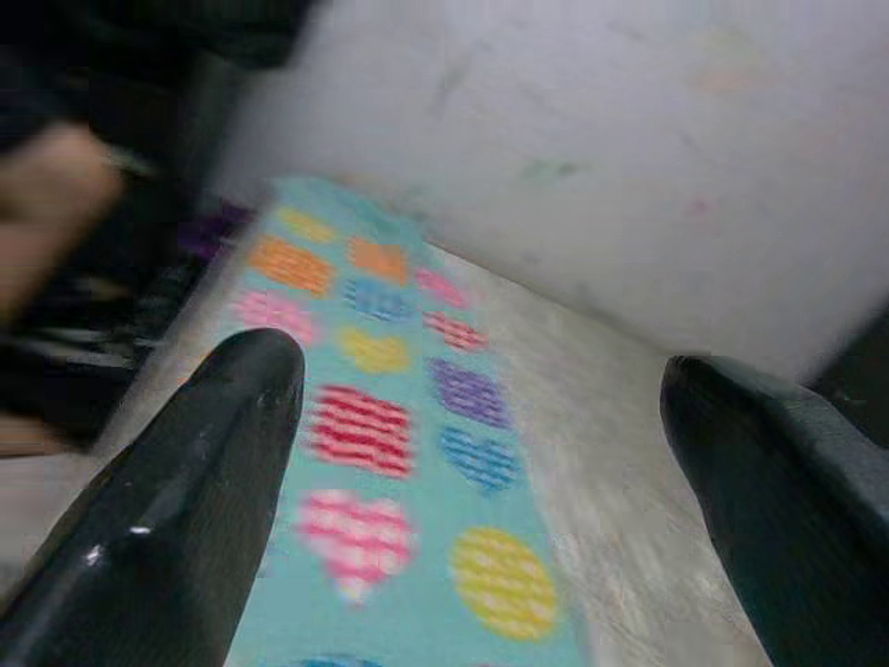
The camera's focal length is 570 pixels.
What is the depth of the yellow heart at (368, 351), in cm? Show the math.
Actual span ≈ 11.0 cm
Opposite edges: (341, 345), (409, 361)
Apparent span = sqrt((409 - 341)^2 + (361 - 345)^2) = 70 px
Depth = focal length * actual span / apparent span = 570 * 11.0 / 70 = 89.6 cm
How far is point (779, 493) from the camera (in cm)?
7.0
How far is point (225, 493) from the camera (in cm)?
6.7
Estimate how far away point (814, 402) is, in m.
0.075
